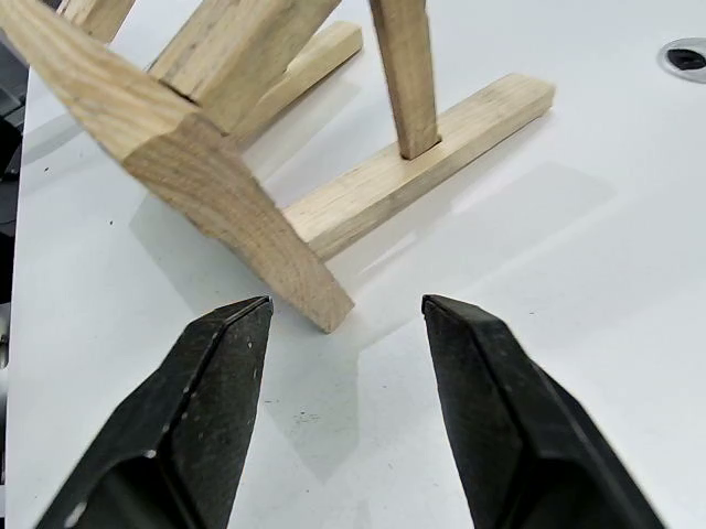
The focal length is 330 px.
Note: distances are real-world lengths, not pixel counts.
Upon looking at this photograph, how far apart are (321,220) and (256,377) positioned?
0.132m

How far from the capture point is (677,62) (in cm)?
24.7

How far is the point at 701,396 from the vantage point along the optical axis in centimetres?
14.6

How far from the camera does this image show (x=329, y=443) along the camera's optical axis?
158 mm

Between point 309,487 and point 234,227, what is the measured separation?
0.120 m

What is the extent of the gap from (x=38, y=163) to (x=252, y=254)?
0.426 metres

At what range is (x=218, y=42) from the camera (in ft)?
0.305

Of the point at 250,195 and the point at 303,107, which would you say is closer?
the point at 250,195

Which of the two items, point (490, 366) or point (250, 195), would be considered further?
point (250, 195)

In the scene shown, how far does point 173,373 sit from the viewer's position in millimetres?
61

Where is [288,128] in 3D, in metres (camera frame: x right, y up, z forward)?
(-0.053, 0.136, 0.290)

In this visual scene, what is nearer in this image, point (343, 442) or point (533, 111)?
point (343, 442)

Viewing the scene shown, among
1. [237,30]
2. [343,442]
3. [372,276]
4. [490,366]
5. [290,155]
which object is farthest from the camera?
[290,155]

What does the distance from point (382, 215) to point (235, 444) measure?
0.171 meters

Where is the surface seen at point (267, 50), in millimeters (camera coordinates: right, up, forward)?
(-24, 68, 97)

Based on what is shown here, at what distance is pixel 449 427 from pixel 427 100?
7.04 inches

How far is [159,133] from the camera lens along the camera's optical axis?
0.081 m

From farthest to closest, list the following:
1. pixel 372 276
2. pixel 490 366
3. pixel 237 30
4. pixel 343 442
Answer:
pixel 372 276 → pixel 343 442 → pixel 237 30 → pixel 490 366

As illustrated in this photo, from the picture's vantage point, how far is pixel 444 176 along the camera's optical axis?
0.225m

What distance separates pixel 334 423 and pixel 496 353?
0.387ft

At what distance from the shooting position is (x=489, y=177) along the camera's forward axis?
8.94 inches

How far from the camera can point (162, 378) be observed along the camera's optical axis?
6.0cm

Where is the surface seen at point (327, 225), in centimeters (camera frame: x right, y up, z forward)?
(-1.4, 3.6, 20.2)
